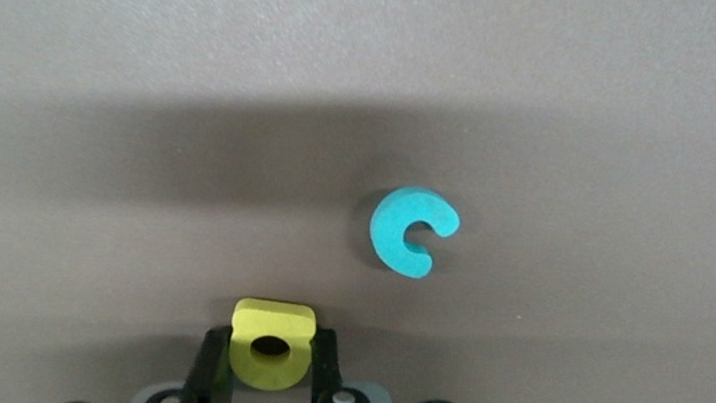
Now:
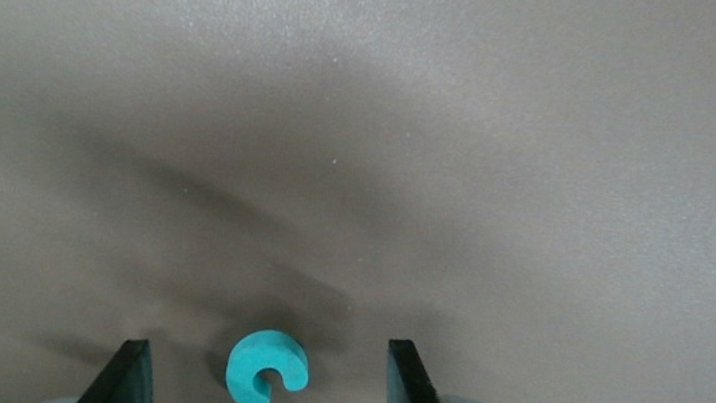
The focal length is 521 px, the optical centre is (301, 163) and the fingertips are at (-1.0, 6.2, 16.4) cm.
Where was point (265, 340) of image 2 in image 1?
[399, 195]
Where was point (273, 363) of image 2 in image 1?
[417, 215]
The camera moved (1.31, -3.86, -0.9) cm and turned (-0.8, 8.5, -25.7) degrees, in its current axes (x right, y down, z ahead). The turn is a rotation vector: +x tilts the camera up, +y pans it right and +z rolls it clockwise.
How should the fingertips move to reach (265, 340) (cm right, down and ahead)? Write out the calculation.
Same point in image 1: (399, 195)
Lens distortion: small
Without the rotation = (399, 195) rotated by (0.8, -8.5, 25.7) degrees = (302, 209)
Shift in y = 209 - 340 = -131 px
Pixels from centre = 209 - 163 = 46 px
Depth = (focal length * move down - pixels from centre * move ahead) / shift = (521 * (-3.86) - 46 * (-0.9)) / (-131) = (-2011.06 - (-41.4)) / (-131) = -1969.66 / (-131) = 15.0 cm
Right of the camera = (x - centre x) * depth / focal length = (265 - 301) * 15.0 / 521 = -1.0 cm
Down from the camera = (y - centre y) * depth / focal length = (340 - 163) * 15.0 / 521 = 5.1 cm
From the fingertips = (right, down, depth) - fingertips = (-1.0, 5.1, 15.0) - (-1.0, 6.2, 16.4) = (0.0, -1.1, -1.4) cm
Would the fingertips close on that exact spot? maybe
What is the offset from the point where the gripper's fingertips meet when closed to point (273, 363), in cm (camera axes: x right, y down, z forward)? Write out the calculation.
Same point in image 1: (417, 215)
Lens distortion: small
Without the rotation = (417, 215) rotated by (0.8, -8.5, 25.7) degrees = (309, 234)
Shift in y = 234 - 363 = -129 px
Pixels from centre = 234 - 163 = 71 px
Depth = (focal length * move down - pixels from centre * move ahead) / shift = (521 * (-3.86) - 71 * (-0.9)) / (-129) = (-2011.06 - (-63.9)) / (-129) = -1947.16 / (-129) = 15.1 cm
Right of the camera = (x - centre x) * depth / focal length = (273 - 301) * 15.1 / 521 = -0.8 cm
Down from the camera = (y - centre y) * depth / focal length = (363 - 163) * 15.1 / 521 = 5.8 cm
From the fingertips = (right, down, depth) - fingertips = (-0.8, 5.8, 15.1) - (-1.0, 6.2, 16.4) = (0.2, -0.4, -1.3) cm
Would the fingertips close on that exact spot? yes
